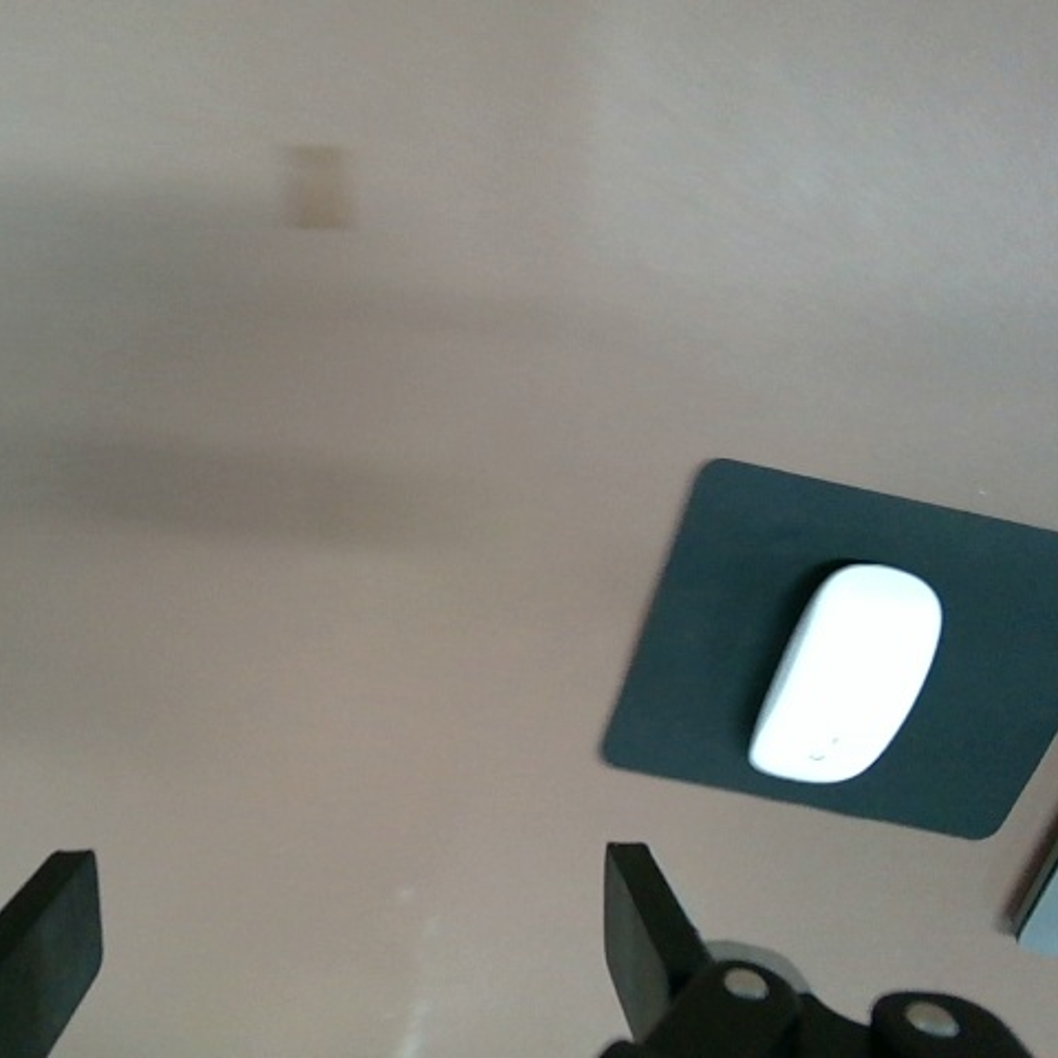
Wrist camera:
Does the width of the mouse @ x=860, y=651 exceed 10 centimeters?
No.
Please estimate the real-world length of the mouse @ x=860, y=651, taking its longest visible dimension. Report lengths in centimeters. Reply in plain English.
The physical length of the mouse @ x=860, y=651 comes to roughly 10.8 centimeters.
